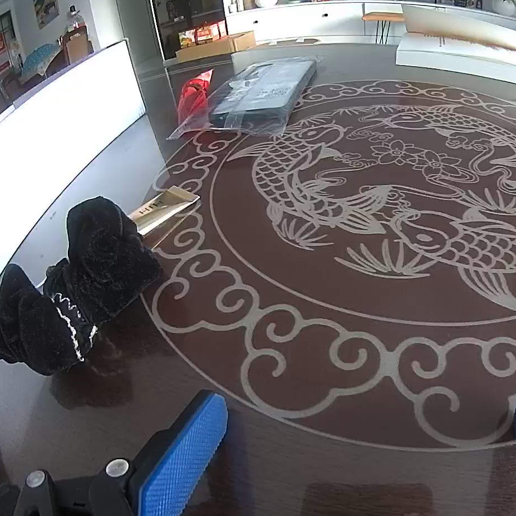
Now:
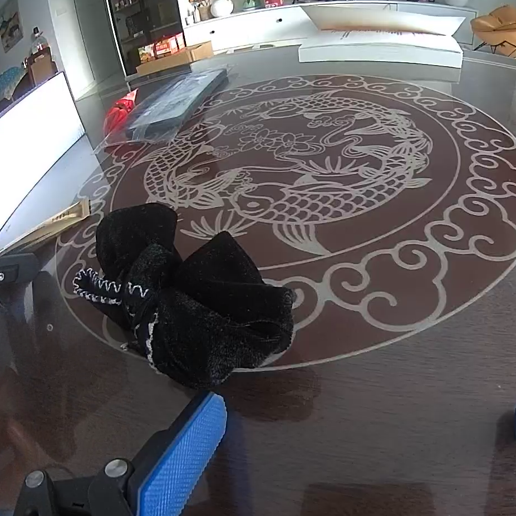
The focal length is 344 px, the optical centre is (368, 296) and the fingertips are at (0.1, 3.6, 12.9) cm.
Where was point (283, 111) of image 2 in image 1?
[409, 121]
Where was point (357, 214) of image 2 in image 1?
out of view
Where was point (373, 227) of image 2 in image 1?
out of view
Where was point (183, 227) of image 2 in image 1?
[338, 255]
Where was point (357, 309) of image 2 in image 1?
out of view
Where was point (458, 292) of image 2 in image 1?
out of view
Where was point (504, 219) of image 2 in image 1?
out of view
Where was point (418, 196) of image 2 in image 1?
out of view
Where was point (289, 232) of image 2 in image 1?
[479, 280]
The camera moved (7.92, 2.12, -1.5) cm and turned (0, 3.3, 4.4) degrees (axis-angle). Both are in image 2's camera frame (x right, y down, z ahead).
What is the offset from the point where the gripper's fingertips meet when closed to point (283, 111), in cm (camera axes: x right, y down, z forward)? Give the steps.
In image 1: (409, 121)
Lens distortion: too large to triangulate
Estimated depth ≈ 25.6 cm
Right of the camera ≈ -7.2 cm
Down from the camera ≈ -15.8 cm
Offset = (right, down, depth) - fingertips = (-7.2, -15.8, 25.6) - (0.1, 3.6, 12.9) = (-7.3, -19.4, 12.7) cm
Between the fingers? no
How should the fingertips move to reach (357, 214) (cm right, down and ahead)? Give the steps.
In image 1: out of view, so can't triangulate
Estimated depth ≈ 17.2 cm
Right of the camera = (x - centre x) · depth / focal length = (357 - 368) · 17.2 / 344 = -0.5 cm
Down from the camera = (y - centre y) · depth / focal length = (214 - 296) · 17.2 / 344 = -4.1 cm
Offset = (right, down, depth) - fingertips = (-0.5, -4.1, 17.2) - (0.1, 3.6, 12.9) = (-0.6, -7.7, 4.3) cm
Between the fingers? no
